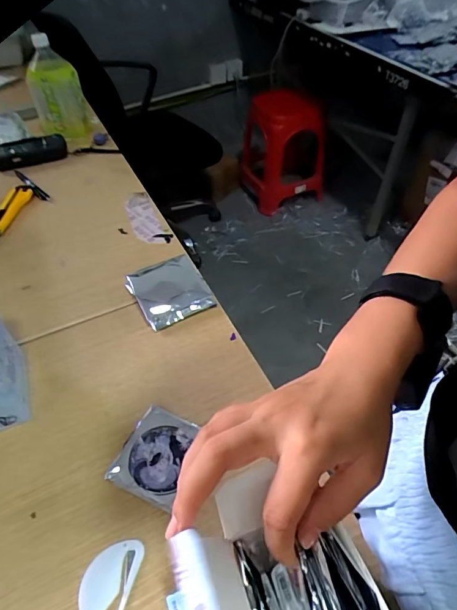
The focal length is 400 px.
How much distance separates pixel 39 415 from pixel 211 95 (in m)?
2.238

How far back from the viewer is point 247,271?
5.645 ft

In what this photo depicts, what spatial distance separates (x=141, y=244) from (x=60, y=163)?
36.2cm

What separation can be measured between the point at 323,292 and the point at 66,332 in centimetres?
120.6

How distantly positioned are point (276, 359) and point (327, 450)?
1.196 meters

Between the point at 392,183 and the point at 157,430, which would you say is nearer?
the point at 157,430

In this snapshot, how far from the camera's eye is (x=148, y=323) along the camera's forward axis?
570 mm

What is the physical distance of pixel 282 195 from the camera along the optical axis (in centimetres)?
189.5

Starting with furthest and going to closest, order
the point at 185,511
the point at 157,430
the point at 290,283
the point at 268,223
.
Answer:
the point at 268,223, the point at 290,283, the point at 157,430, the point at 185,511

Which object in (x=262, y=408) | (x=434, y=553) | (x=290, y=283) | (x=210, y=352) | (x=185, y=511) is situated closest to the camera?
(x=185, y=511)

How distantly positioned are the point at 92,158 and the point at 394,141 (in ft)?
3.857

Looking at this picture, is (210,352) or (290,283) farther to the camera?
(290,283)

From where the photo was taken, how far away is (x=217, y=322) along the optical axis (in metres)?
0.570

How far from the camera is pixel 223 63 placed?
2.106 metres

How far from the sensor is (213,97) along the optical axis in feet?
7.596

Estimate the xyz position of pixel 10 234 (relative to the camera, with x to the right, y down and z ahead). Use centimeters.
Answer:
(-39.1, -12.6, 72.9)

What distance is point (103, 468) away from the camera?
0.445 metres

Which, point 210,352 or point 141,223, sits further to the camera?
point 141,223

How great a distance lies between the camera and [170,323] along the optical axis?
1.862 feet

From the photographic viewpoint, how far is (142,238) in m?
0.701

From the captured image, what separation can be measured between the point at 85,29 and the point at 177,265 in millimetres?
2070

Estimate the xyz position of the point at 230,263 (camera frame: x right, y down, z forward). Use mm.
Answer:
(11, -180, 1760)

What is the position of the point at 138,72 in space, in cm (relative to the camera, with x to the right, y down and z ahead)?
(-39.9, -103.3, 181.3)
